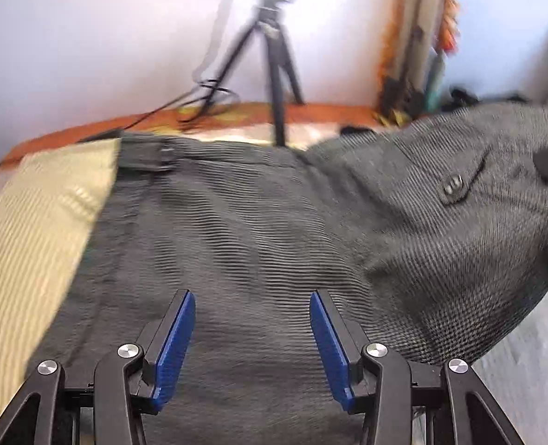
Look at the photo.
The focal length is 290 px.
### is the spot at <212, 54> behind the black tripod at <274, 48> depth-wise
Yes

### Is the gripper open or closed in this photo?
It is open.

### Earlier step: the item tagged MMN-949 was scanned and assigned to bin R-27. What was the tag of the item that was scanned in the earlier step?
The tag of the scanned item was MMN-949.

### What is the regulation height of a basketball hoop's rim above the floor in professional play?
The rim of a regulation basketball hoop is 10 feet, or about 3.05 metres, above the floor.

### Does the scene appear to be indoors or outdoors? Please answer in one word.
Indoors

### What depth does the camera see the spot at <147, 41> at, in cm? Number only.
30.5

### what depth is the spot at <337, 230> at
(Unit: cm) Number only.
22.5

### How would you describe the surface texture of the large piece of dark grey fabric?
Wrinkled and creased

